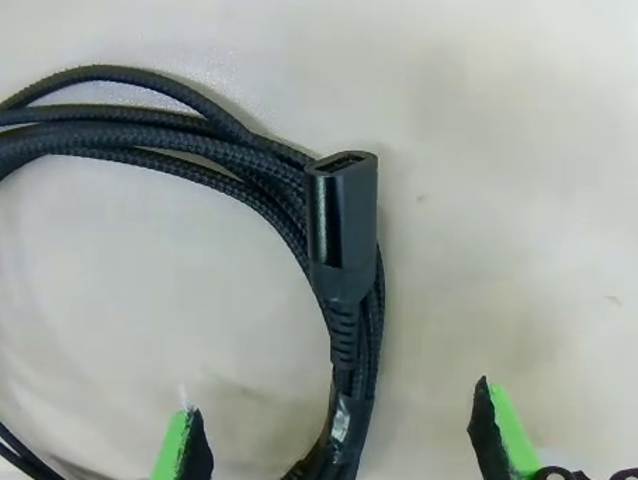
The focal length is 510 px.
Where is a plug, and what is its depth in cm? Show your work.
Location: (342, 211)
Endpoints: (341, 152), (341, 303)
Span in pixels = 303 - 152 = 151 px
Actual span ≈ 3.3 cm
Depth = focal length * actual span / span in pixels = 510 * 3.3 / 151 = 11.1 cm
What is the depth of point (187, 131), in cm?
12.1
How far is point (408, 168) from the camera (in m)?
0.129
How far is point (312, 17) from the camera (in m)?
0.115
